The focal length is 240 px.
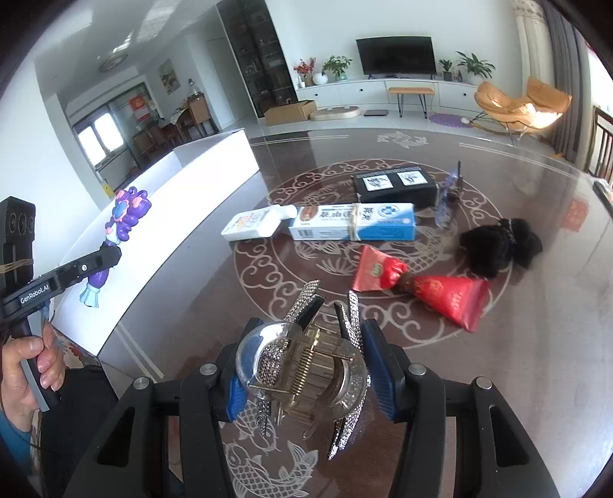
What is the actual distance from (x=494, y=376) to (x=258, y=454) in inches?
7.69

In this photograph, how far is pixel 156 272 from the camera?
32.6 cm

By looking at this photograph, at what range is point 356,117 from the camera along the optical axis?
217.9cm

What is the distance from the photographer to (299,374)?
0.255 ft

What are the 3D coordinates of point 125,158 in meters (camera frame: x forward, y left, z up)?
(3.650, 4.135, 2.334)

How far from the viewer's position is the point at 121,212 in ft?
0.551

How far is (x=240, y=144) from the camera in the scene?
1.323 ft

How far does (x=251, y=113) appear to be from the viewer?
3.749 m

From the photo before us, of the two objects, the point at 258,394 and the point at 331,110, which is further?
the point at 331,110

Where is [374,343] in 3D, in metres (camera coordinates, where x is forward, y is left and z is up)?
(0.088, -0.026, -0.032)

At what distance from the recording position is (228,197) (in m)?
0.420

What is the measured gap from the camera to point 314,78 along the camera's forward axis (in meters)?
2.295

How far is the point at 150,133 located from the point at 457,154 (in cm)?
525.9

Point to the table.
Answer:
(536, 344)

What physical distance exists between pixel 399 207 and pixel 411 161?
17.6cm

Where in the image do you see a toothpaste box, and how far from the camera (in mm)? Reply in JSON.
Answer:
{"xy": [354, 224], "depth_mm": 243}

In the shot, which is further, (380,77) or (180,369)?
(380,77)

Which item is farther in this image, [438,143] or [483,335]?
[438,143]

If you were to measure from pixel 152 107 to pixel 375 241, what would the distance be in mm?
6128
